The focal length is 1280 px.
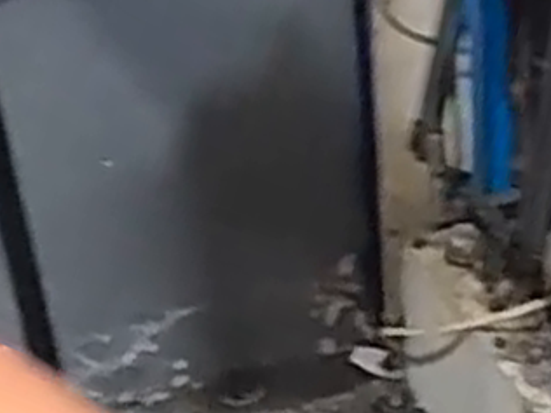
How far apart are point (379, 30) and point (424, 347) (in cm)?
45.2

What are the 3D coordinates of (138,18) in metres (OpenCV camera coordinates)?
(-0.177, -0.247, 1.709)

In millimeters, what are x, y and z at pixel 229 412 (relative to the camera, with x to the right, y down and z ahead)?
(-65, 293, 1834)

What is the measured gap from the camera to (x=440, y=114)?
1.458m

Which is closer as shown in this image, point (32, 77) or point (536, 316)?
point (536, 316)

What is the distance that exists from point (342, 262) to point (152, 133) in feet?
1.071

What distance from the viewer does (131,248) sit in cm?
174.3

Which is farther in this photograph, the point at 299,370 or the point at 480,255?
the point at 299,370

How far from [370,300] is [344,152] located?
0.220m

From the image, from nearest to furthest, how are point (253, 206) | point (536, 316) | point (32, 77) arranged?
point (536, 316), point (32, 77), point (253, 206)

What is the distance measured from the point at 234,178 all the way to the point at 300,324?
233 millimetres

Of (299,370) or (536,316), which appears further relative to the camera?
(299,370)

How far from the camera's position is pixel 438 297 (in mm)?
1617

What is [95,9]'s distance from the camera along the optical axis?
1658 millimetres

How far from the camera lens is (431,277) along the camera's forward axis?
1625 millimetres

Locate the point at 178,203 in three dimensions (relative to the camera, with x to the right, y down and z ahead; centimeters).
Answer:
(-13.5, -0.5, 182.8)

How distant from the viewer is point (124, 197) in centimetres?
172.2

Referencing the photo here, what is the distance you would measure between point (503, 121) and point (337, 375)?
0.570 metres

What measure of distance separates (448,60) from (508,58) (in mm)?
109

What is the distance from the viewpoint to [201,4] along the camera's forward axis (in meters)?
1.748

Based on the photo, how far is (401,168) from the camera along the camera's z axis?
163.1cm

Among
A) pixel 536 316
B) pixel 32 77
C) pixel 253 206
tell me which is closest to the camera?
pixel 536 316

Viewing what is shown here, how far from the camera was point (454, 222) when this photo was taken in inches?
64.51
